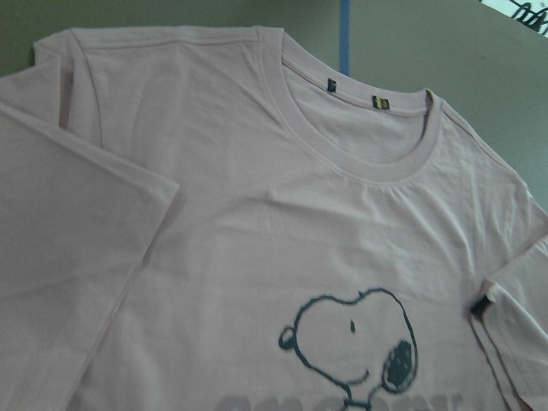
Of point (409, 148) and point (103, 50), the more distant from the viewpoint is point (409, 148).
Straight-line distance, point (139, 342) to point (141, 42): nineteen centimetres.
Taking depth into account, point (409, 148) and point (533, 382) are twenty-four centimetres apart.
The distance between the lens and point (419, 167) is thirty-six centimetres.
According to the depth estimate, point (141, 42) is twenty-seven centimetres from the camera.
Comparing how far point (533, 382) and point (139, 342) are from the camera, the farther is point (533, 382).
